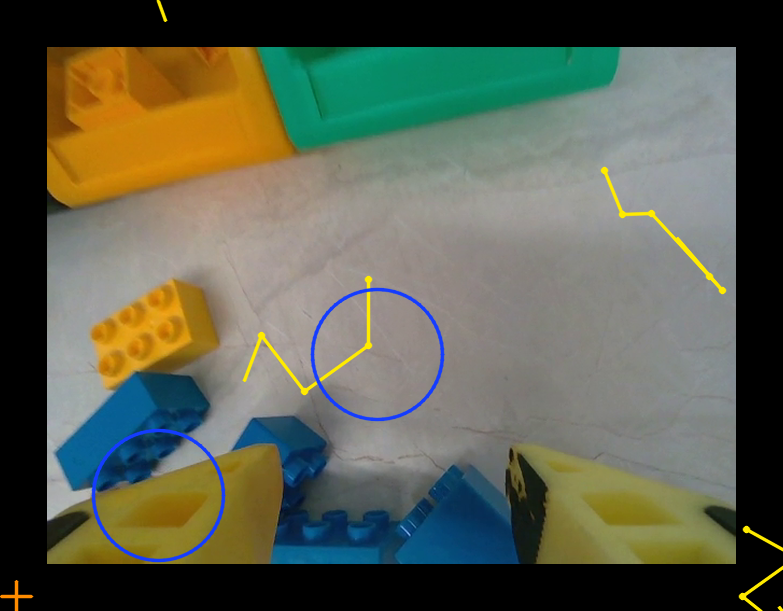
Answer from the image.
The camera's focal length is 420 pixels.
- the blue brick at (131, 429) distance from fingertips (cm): 12
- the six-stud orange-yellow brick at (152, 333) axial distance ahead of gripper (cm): 9
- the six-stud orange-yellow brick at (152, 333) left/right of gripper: left
